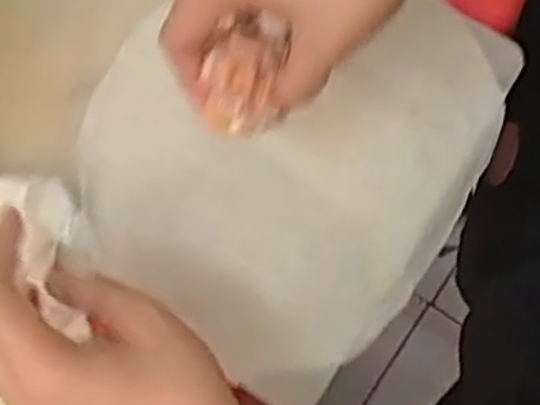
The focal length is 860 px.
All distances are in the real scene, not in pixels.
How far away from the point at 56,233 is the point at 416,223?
212 mm

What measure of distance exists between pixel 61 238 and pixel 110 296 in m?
0.131

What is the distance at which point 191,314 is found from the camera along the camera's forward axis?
0.517 meters

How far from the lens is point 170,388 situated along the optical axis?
38.5cm

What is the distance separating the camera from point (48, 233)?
1.713ft

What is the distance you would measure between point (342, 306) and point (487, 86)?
161 millimetres

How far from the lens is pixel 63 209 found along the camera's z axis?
52.2 centimetres

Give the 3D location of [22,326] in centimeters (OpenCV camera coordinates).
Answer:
(-10.2, 5.2, 37.8)

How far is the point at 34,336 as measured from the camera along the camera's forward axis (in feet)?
1.238

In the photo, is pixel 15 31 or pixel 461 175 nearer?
pixel 461 175

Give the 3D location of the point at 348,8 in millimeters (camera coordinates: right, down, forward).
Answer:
(35, -85, 374)

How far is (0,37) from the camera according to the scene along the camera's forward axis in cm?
58.5

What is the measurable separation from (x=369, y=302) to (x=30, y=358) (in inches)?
7.91

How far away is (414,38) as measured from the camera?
54.0 centimetres

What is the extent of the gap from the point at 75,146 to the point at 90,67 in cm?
6.1

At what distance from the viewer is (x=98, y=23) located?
1.921 ft

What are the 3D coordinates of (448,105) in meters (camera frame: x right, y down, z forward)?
(0.110, -0.060, 0.525)

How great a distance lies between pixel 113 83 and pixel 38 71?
0.059 metres

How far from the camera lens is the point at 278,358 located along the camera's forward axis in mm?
498

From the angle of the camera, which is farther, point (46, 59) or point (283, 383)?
point (46, 59)

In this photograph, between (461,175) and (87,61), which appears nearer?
(461,175)
